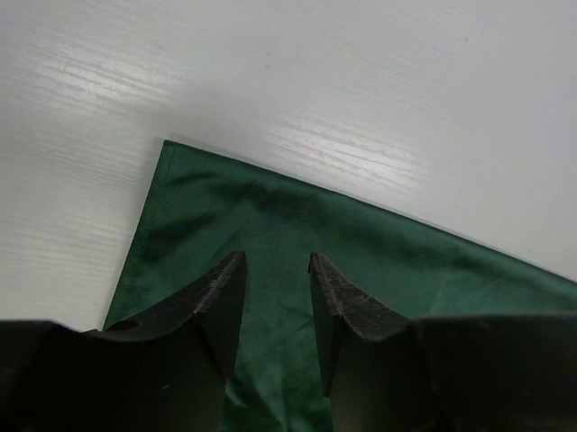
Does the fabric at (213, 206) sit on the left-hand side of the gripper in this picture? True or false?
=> True.
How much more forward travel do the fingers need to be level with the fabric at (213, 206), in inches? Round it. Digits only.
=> 3
